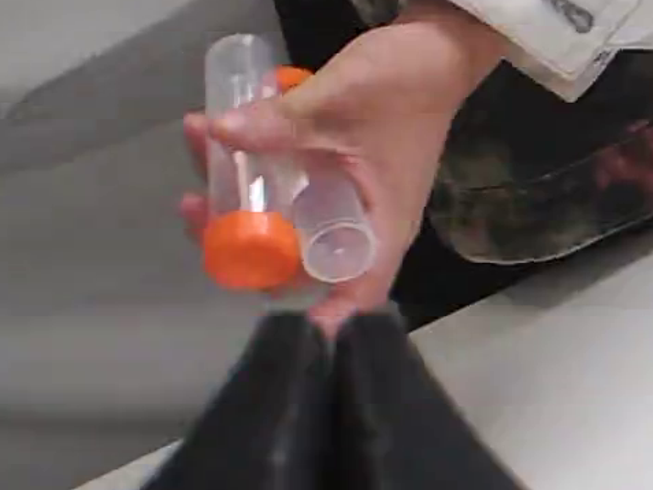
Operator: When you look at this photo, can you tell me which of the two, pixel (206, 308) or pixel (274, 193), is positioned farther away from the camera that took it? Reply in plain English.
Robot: Probably pixel (206, 308).
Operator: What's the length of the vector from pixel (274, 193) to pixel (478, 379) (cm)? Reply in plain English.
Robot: That's roughly 22.5 centimetres.
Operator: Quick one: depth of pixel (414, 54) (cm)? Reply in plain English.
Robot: Maybe 45.9 centimetres.
